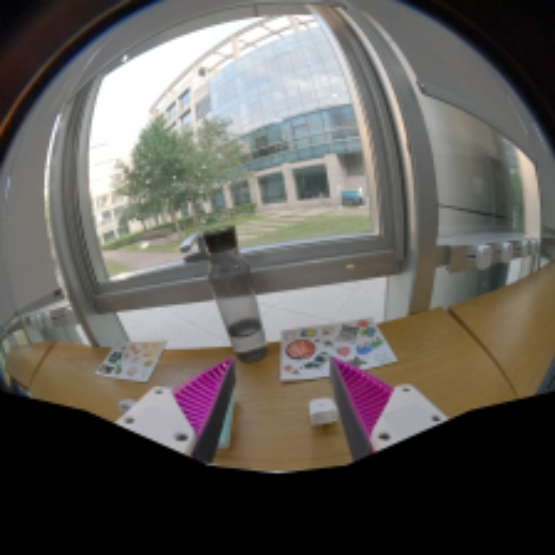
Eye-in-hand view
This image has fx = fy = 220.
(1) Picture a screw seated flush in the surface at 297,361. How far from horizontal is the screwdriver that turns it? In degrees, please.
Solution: About 89°.
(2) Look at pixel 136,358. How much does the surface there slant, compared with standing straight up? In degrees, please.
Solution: About 89°.
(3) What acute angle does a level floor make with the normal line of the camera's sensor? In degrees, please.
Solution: About 22°.
